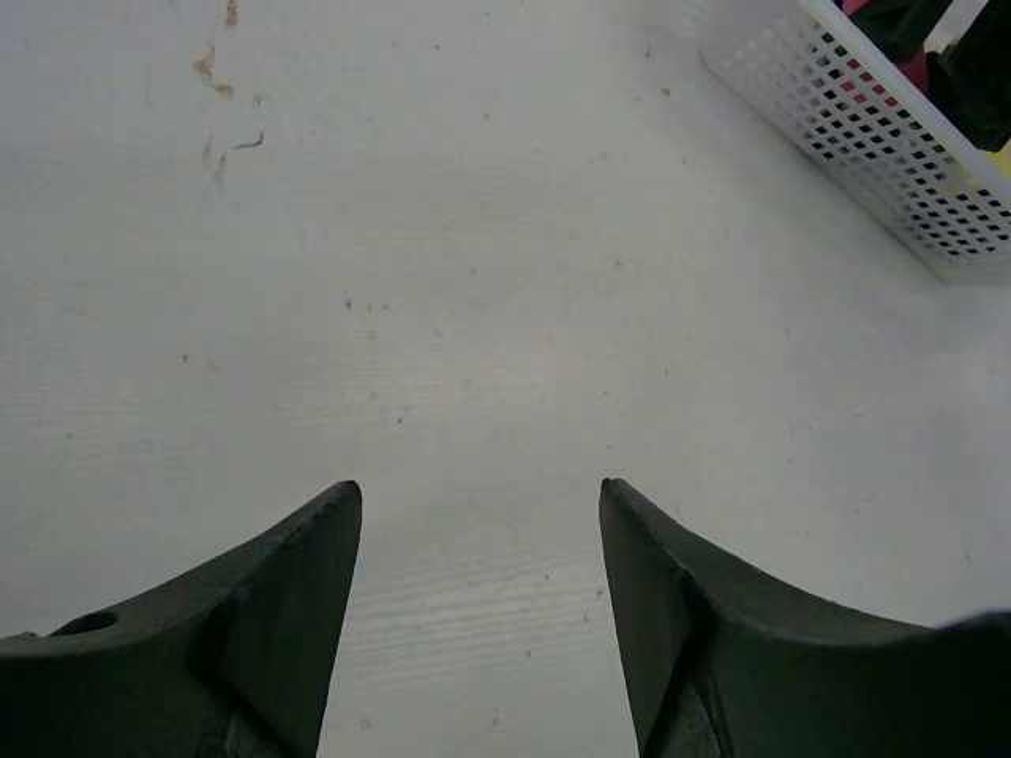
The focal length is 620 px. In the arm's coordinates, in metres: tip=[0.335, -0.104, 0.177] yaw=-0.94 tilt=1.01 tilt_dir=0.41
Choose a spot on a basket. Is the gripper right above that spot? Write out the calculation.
Basket: at (792, 56)
Going straight down, the gripper lands at: (382, 474)
Offset right in the image ≈ 0.212 m
Offset up in the image ≈ 0.234 m
Image right, in the arm's axes = (cos(yaw), sin(yaw)) = (cos(-0.94), sin(-0.94)) = (0.590, -0.808)
Image up, in the arm's axes = (-sin(yaw), cos(yaw)) = (0.808, 0.590)
Move = offset right * image right + offset up * image up = 0.212 * (0.590, -0.808) + 0.234 * (0.808, 0.590) = (0.314, -0.033) m
New position = tip + move = (0.335, -0.104) + (0.314, -0.033) = (0.649, -0.137) m
Distance to move = sqrt(0.314^2 + (-0.033)^2) = 0.316 m
Lined up (within 0.02 m)? 0.316 >= 0.02, so no
